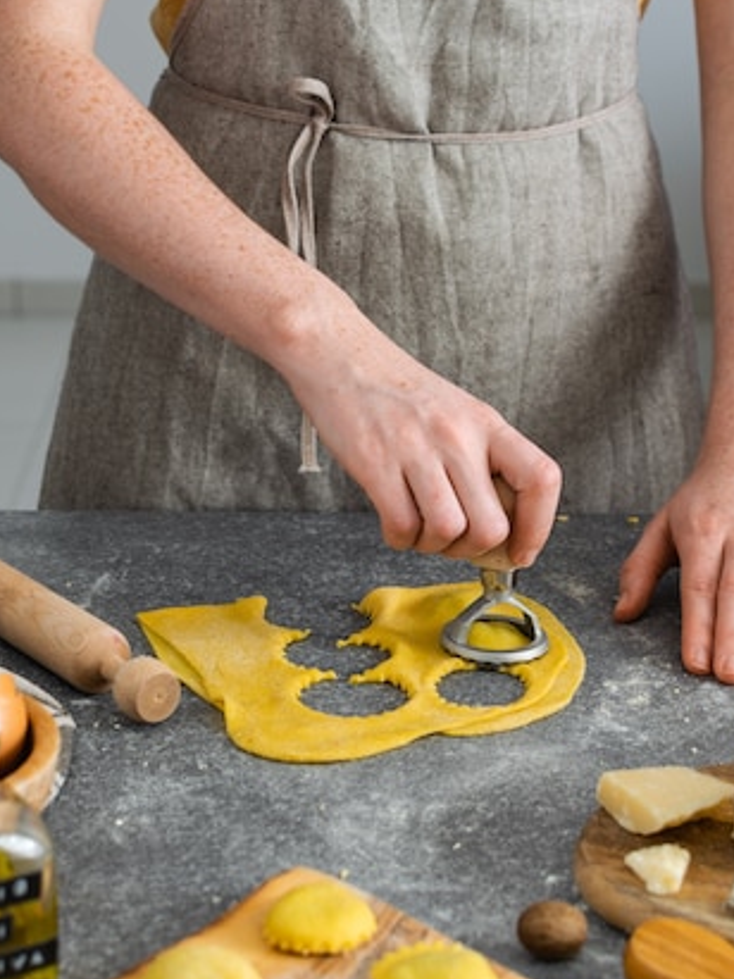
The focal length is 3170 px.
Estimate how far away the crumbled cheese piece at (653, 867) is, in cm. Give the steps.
Endpoints: (623, 862), (690, 862)
True span ~ 2.7 cm
Span in pixels = 690 - 623 = 67 px
Depth = focal length * true span / span in pixels = 3170 * 2.7 / 67 = 127.7 cm
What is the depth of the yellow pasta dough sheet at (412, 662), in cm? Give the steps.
Endpoints: (182, 685), (583, 651)
True span ~ 19.2 cm
Span in pixels = sqrt((583 - 182)**2 + (685 - 651)**2) = 402 px
Depth = focal length * true span / span in pixels = 3170 * 19.2 / 402 = 151.4 cm
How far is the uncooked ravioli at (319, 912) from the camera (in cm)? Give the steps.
Endpoints: (262, 921), (377, 921)
True span ~ 4.4 cm
Span in pixels = 377 - 262 = 115 px
Depth = focal length * true span / span in pixels = 3170 * 4.4 / 115 = 121.3 cm
